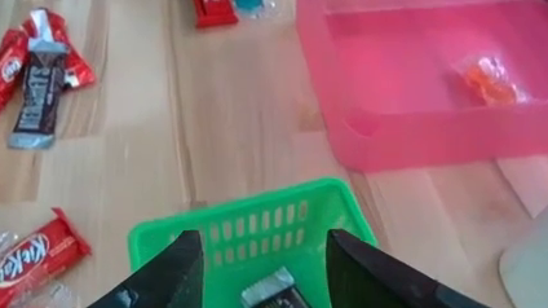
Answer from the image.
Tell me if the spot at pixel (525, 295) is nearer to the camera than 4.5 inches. No
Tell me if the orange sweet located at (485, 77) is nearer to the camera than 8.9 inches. No
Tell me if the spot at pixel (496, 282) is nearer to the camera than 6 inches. No
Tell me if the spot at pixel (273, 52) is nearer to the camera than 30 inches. Yes
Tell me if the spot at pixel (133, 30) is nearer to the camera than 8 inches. No
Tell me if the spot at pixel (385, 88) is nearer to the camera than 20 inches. Yes
